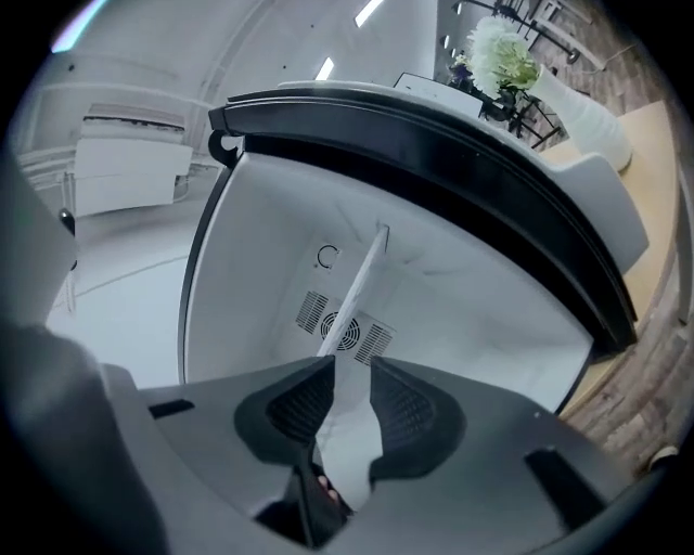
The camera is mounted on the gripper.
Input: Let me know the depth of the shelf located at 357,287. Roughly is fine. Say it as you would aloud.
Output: fifteen centimetres
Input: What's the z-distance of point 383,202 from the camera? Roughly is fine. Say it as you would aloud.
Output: ten centimetres
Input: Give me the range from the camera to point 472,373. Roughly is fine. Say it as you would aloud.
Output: twenty-three centimetres
